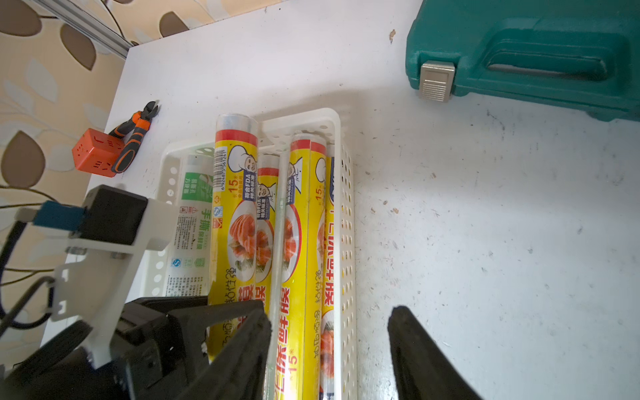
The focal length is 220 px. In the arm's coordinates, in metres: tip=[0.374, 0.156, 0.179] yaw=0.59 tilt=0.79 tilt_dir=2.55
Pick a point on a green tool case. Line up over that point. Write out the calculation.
Green tool case: pixel (556, 53)
Going straight down, the gripper lands at: (379, 284)
Offset right in the picture ≈ 0.166 m
Offset up in the picture ≈ 0.186 m
Picture right, in the arm's axes = (cos(yaw), sin(yaw)) = (cos(0.59), sin(0.59)) = (0.831, 0.556)
Picture up, in the arm's axes = (-sin(yaw), cos(yaw)) = (-0.556, 0.831)
Move = offset right · picture right + offset up · picture up = 0.166 · (0.831, 0.556) + 0.186 · (-0.556, 0.831) = (0.035, 0.247) m
New position = tip + move = (0.374, 0.156) + (0.035, 0.247) = (0.409, 0.403) m
Length of the move = √(0.035² + 0.247²) = 0.249 m
Already lined up (within 0.02 m)? 0.249 ≥ 0.02, so no
